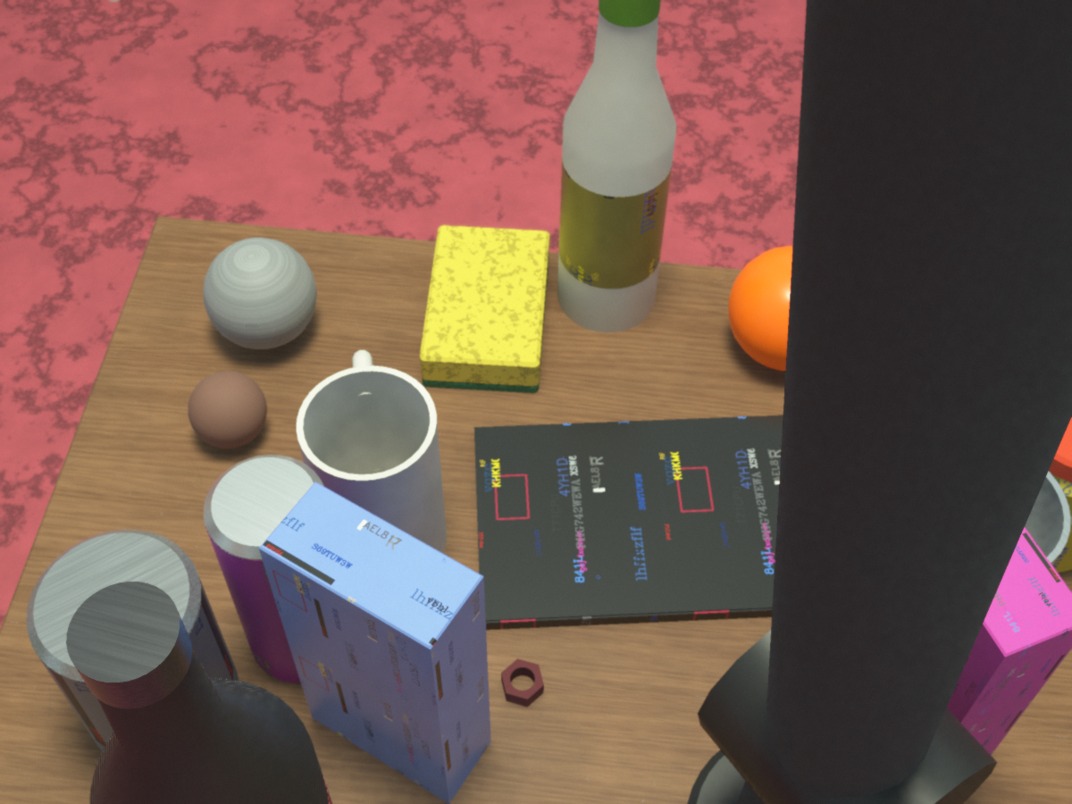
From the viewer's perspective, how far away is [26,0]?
6.361 feet

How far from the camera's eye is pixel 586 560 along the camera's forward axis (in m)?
0.71

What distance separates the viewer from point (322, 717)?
2.152 ft

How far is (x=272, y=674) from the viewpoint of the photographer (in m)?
0.67

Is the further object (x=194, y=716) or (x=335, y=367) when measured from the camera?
(x=335, y=367)

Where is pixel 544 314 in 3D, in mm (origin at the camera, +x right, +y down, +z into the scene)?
(5, -53, 813)

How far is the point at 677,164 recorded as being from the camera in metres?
1.76

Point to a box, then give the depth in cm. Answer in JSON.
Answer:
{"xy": [384, 638], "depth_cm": 52.4}

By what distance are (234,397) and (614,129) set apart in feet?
0.81

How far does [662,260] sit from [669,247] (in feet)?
0.08

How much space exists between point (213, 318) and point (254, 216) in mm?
960

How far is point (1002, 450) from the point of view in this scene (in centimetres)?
25.4

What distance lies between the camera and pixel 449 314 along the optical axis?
782mm

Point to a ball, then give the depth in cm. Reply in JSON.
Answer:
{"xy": [227, 409], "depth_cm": 72.8}

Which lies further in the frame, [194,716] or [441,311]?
[441,311]

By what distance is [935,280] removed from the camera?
0.21 metres

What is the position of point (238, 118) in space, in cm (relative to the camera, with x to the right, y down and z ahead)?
(-39.5, -37.7, 179.9)

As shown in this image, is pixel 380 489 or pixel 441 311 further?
pixel 441 311

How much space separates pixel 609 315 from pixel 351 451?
0.18 meters
